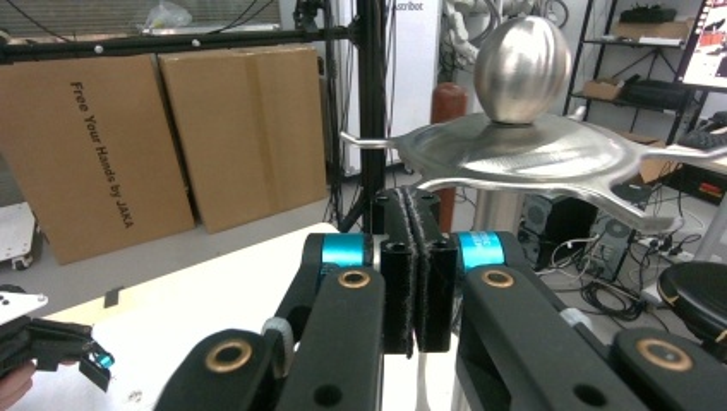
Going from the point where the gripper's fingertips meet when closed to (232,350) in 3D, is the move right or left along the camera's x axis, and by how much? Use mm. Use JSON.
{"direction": "left", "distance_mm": 28}

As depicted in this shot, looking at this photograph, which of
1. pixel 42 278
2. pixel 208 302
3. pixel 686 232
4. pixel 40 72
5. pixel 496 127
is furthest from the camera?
pixel 686 232

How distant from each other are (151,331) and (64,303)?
1.38m

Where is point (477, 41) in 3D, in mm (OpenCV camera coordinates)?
(816, -1173, 2675)

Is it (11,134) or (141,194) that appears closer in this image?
(11,134)

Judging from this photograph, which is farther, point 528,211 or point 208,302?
point 528,211

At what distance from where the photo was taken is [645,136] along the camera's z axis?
2.59 m

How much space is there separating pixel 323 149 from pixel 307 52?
55.0 centimetres

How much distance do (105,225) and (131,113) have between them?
0.57 m

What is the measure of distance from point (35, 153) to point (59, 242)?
43.6 cm

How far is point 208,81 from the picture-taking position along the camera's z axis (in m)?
1.74

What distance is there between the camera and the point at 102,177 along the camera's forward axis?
67.89 inches

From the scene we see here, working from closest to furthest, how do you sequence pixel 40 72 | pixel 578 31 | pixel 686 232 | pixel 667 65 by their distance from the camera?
1. pixel 40 72
2. pixel 686 232
3. pixel 667 65
4. pixel 578 31

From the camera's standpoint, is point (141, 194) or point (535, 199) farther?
point (141, 194)

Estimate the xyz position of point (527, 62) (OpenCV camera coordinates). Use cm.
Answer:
(5.4, -4.7, 12.4)

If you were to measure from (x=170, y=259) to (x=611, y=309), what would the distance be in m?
1.97

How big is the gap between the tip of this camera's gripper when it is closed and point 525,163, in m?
0.05

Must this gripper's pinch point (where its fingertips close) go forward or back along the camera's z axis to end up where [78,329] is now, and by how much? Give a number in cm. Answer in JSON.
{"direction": "forward", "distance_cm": 29.0}

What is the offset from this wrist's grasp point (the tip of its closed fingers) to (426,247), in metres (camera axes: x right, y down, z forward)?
(0.005, 0.003, -0.031)

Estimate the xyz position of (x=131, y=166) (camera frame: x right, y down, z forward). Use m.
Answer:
(-1.118, -0.180, 1.779)

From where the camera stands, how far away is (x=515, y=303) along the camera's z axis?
0.06 metres

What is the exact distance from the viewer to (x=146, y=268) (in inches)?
69.46

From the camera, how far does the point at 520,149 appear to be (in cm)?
12.6

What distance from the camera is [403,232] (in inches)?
3.46

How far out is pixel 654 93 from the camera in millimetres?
2453

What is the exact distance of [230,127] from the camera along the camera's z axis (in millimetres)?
1874

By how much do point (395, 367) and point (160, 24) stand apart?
7.018 feet
